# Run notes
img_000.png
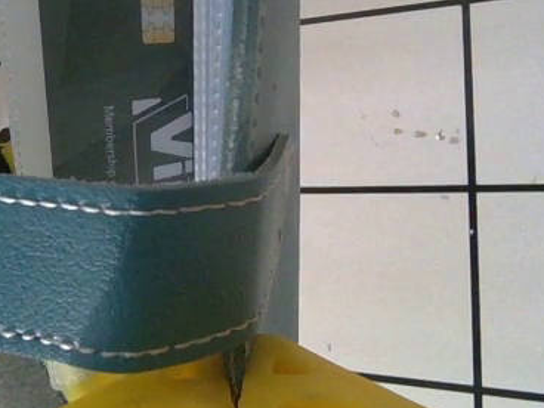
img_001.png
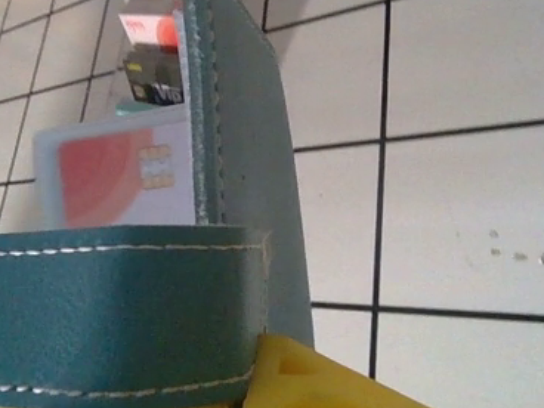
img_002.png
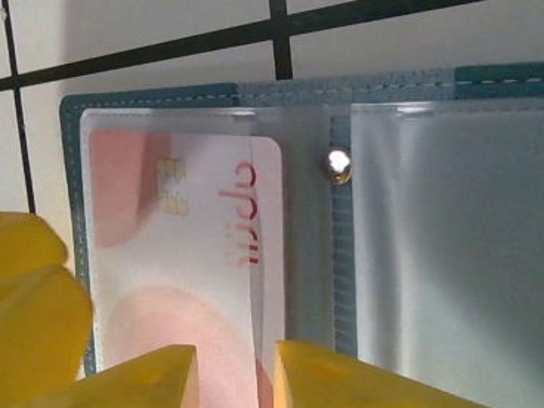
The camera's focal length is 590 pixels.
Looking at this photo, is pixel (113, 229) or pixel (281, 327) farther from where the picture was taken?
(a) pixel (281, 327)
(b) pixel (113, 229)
(b)
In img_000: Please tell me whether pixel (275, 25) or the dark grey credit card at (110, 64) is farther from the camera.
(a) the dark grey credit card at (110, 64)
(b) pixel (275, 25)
(a)
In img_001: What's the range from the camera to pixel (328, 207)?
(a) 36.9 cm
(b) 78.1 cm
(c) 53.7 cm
(a)
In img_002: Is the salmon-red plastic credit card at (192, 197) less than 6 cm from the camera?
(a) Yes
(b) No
(b)
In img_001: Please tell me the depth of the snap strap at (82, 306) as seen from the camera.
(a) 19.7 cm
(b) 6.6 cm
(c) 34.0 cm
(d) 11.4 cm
(b)
